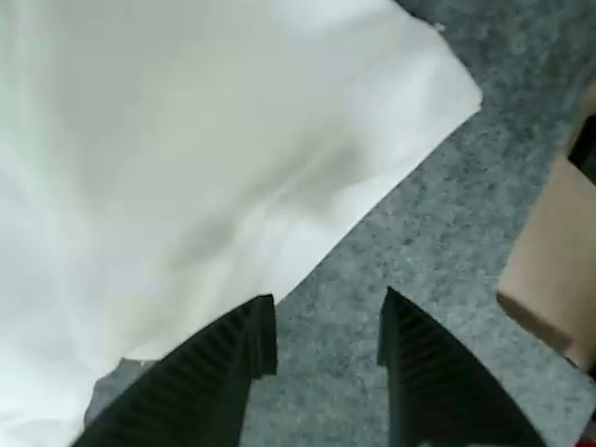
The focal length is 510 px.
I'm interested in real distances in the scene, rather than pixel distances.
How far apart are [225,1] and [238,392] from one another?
0.085m

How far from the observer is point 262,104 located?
0.421 ft

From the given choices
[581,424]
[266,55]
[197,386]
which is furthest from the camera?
[581,424]

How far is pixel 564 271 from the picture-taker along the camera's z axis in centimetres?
17.2

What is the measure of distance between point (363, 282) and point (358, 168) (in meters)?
0.041

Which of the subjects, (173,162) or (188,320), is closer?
(173,162)

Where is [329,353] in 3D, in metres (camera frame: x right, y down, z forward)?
(0.011, 0.045, 0.178)

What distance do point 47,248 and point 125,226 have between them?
0.079 ft

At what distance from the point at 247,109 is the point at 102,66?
35 mm

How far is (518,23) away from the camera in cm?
11.4

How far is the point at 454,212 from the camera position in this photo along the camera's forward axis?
0.146 m

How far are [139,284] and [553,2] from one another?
0.434ft

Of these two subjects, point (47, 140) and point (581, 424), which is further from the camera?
point (581, 424)

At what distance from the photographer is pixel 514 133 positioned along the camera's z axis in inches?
5.18

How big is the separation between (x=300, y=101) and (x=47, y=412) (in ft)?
0.464

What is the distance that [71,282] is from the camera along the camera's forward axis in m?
0.156

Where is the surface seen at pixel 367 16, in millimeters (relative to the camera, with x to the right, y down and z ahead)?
(16, -47, 116)

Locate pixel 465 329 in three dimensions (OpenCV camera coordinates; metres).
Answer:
(0.056, 0.035, 0.171)

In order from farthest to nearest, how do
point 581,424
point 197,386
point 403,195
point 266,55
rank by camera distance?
1. point 581,424
2. point 403,195
3. point 266,55
4. point 197,386

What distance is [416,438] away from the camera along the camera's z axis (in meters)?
0.082

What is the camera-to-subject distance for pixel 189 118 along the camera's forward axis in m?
0.130

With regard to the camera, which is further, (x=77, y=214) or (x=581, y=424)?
(x=581, y=424)

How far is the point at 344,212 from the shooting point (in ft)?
0.480
